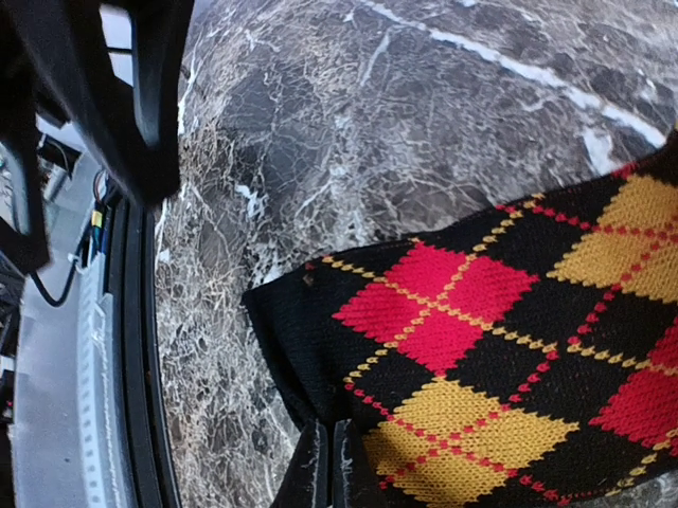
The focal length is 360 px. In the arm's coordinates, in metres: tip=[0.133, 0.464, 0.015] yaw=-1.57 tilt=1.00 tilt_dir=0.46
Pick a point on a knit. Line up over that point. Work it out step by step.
Knit: at (495, 349)
Going straight down, the gripper lands at: (330, 438)
Gap right in the picture ≈ 0.047 m
Gap up in the picture ≈ 0.021 m
Picture right, in the arm's axes = (cos(yaw), sin(yaw)) = (cos(-1.57), sin(-1.57)) = (0.001, -1.000)
Picture up, in the arm's axes = (-sin(yaw), cos(yaw)) = (1.000, 0.001)
Move = gap right · picture right + gap up · picture up = 0.047 · (0.001, -1.000) + 0.021 · (1.000, 0.001) = (0.021, -0.047) m
New position = tip + move = (0.133, 0.464) + (0.021, -0.047) = (0.154, 0.417) m
Length of the move = √(0.021² + (-0.047)²) = 0.051 m
Lined up before moving (within 0.02 m)? 0.051 ≥ 0.02, so no
